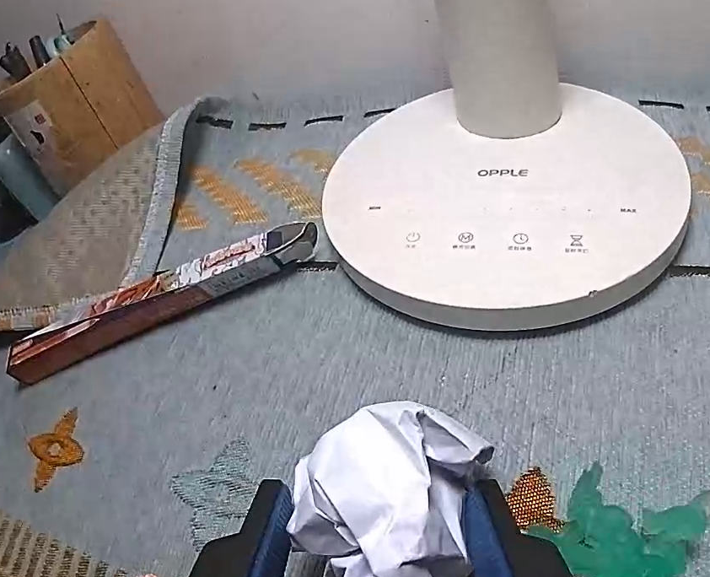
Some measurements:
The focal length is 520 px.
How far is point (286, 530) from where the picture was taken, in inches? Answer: 4.2
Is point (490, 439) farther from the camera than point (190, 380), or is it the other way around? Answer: point (190, 380)
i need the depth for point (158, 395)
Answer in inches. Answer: 7.9
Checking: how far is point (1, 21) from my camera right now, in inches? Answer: 11.8
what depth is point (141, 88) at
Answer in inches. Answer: 11.8
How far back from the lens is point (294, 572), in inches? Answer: 5.3
